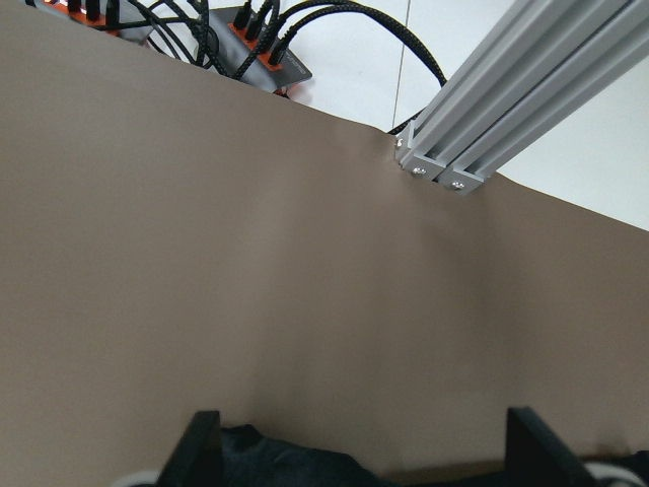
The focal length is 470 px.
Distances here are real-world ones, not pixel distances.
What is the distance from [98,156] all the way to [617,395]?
1.273 ft

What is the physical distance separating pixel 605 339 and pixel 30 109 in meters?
0.425

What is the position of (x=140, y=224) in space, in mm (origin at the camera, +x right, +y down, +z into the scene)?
(-106, -12, 271)

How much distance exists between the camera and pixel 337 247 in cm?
31.1

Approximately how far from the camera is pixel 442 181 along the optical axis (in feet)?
1.147

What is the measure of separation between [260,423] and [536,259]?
9.76 inches

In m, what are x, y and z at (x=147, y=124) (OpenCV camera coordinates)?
(-0.111, -0.076, 0.294)

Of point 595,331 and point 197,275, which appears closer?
point 197,275

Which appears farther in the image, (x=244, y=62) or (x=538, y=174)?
(x=538, y=174)

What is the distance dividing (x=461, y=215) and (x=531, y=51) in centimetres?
14.1

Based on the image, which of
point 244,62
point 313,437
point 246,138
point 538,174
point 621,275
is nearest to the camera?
point 313,437

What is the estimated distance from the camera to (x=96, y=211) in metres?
0.265

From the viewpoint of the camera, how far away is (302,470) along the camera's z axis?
235mm

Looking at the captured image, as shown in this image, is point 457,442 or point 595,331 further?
point 595,331

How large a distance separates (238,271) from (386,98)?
274 millimetres

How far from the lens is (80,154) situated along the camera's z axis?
0.896 feet

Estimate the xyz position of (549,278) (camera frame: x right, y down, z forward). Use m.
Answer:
(0.174, 0.025, 0.367)

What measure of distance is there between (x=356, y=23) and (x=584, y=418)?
41.9cm

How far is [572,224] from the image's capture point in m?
0.399

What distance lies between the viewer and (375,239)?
323mm

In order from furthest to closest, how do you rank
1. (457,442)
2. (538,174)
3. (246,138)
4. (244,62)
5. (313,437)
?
(538,174) > (244,62) > (246,138) > (457,442) > (313,437)

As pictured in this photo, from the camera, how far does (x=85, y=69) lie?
0.958 feet

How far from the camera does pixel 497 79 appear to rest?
0.257m
